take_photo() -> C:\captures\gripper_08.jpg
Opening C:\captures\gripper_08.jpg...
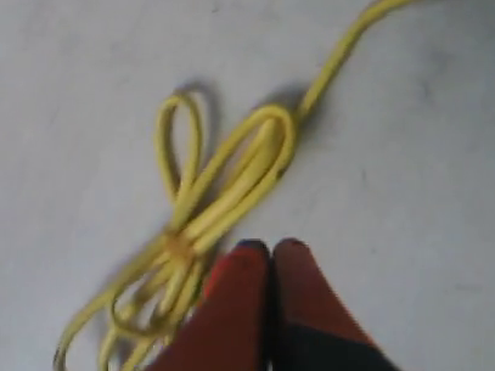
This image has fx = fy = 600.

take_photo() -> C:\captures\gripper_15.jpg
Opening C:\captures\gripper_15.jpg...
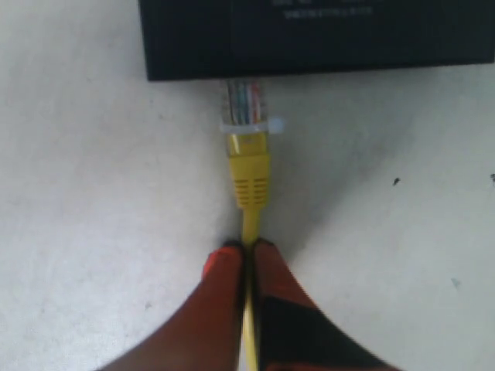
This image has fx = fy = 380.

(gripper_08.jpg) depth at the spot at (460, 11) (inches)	8.2
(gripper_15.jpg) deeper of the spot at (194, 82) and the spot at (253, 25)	spot at (194, 82)
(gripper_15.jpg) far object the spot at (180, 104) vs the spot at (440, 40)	spot at (180, 104)
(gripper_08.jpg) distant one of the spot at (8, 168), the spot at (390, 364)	spot at (8, 168)
